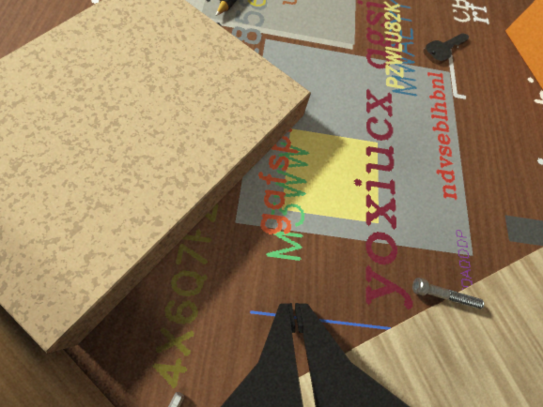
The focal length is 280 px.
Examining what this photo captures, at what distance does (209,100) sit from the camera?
16.3cm

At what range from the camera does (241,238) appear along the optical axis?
16.3 centimetres

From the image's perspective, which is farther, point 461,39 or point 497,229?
point 461,39

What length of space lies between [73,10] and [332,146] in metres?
0.21

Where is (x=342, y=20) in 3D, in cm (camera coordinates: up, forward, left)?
(15.0, 23.0, -5.8)

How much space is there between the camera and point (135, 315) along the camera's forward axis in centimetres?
14.5

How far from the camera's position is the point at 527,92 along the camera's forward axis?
22.5 centimetres

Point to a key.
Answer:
(443, 49)

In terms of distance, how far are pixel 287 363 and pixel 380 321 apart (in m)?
0.08

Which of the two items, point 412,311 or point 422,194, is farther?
point 422,194

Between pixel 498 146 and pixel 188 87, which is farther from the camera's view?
pixel 498 146

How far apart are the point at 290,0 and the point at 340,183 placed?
6.47 inches

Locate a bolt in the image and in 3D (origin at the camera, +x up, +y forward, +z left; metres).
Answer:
(445, 293), at (-0.050, 0.156, -0.096)

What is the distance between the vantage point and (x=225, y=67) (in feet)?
0.56

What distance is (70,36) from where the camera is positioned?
0.17 meters

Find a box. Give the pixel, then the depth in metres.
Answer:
(111, 152), 0.146 metres

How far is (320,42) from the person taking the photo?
220 mm

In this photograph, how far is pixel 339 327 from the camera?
0.15m

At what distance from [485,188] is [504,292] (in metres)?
0.07

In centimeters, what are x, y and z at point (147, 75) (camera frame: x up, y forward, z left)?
(7.4, 16.4, 7.2)
